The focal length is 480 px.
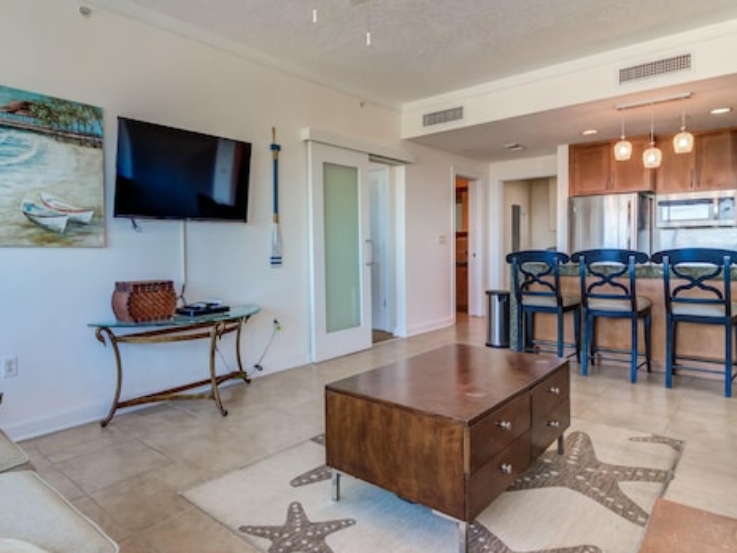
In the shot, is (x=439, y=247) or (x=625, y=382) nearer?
(x=625, y=382)

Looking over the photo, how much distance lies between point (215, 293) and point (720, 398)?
3.66 m

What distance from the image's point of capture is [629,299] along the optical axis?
3.93 m

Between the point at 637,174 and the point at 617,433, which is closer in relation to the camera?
the point at 617,433

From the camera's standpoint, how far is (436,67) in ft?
14.5

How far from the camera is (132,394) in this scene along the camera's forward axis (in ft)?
10.4

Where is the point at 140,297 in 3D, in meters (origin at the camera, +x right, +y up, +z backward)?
(-1.43, -0.13, -2.85)

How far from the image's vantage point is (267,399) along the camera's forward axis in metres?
3.44

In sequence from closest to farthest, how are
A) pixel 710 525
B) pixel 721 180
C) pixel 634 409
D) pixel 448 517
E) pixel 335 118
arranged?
pixel 710 525 → pixel 448 517 → pixel 634 409 → pixel 335 118 → pixel 721 180

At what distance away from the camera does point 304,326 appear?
4419mm

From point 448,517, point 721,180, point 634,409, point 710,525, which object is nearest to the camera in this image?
point 710,525

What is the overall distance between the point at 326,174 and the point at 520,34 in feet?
6.47

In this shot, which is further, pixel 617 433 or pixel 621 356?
pixel 621 356

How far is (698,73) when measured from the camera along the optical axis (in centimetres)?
395

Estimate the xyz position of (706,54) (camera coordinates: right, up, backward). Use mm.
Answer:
(2537, 1691, -3896)

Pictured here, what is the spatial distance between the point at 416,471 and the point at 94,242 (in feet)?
7.77

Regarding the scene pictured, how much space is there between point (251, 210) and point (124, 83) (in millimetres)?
1329

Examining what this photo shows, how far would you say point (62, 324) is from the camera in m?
2.75

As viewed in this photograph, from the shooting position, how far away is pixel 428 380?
2207 mm

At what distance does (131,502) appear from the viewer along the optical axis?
79.3 inches

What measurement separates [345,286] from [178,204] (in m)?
2.10

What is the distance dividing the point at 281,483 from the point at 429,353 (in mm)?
1041

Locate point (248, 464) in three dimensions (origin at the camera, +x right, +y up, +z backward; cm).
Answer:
(-62, -95, -241)
